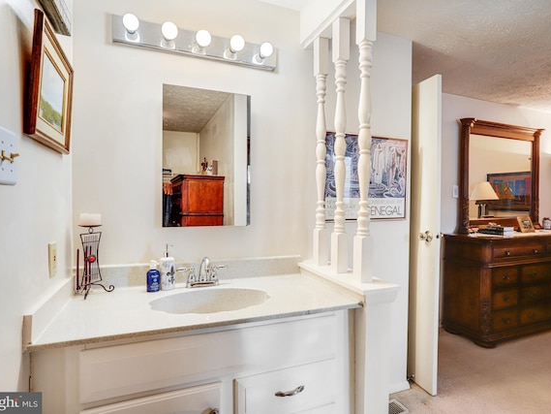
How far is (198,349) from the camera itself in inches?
42.9

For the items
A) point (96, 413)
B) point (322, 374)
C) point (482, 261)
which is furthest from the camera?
point (482, 261)

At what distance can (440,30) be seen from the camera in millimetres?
1995

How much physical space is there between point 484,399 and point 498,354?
32.2 inches

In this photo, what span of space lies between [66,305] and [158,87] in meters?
1.06

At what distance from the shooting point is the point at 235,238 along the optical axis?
5.74 feet

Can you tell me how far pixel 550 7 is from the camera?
172 cm

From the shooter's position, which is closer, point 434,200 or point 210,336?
point 210,336

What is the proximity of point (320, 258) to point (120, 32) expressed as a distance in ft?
4.80

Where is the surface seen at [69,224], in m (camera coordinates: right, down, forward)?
(-0.90, 0.08, 1.41)

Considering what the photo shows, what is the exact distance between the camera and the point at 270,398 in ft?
3.86

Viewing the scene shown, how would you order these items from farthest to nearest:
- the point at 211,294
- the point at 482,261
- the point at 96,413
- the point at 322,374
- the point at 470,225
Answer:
the point at 470,225 > the point at 482,261 > the point at 211,294 > the point at 322,374 > the point at 96,413

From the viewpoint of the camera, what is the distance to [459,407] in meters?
1.92

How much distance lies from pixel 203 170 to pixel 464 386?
2.26 metres

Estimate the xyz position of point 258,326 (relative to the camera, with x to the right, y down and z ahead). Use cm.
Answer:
(-6, 44, 116)

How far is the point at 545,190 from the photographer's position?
3.78 meters

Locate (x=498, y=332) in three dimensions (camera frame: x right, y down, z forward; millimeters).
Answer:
(1982, 1111, 2748)

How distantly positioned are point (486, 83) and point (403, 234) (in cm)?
186

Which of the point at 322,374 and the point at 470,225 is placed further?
the point at 470,225

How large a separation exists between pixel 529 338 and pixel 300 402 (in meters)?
2.90

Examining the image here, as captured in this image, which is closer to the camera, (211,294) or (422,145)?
(211,294)

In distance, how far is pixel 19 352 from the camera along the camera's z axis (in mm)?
881

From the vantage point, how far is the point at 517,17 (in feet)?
5.99
